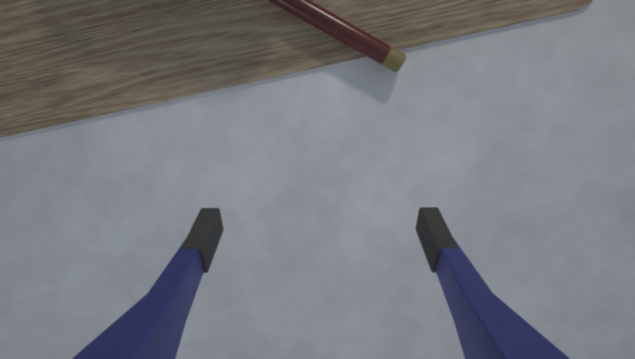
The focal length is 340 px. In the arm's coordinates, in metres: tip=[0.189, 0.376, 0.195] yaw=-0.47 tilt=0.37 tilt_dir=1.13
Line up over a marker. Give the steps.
Marker: at (344, 32)
Where the gripper would land: (320, 175)
Offset right in the picture ~ 0.015 m
Offset up in the picture ~ 0.097 m
Picture right, in the arm's axes = (cos(yaw), sin(yaw)) = (cos(-0.47), sin(-0.47)) = (0.892, -0.453)
Picture up, in the arm's axes = (-sin(yaw), cos(yaw)) = (0.453, 0.892)
Move = offset right * picture right + offset up * picture up = 0.015 * (0.892, -0.453) + 0.097 * (0.453, 0.892) = (0.057, 0.080) m
Goal = tip + move = (0.189, 0.376) + (0.057, 0.080) = (0.246, 0.456) m
Distance to move = sqrt(0.057**2 + 0.080**2) = 0.098 m
Lined up before moving (within 0.02 m)? 0.098 >= 0.02, so no
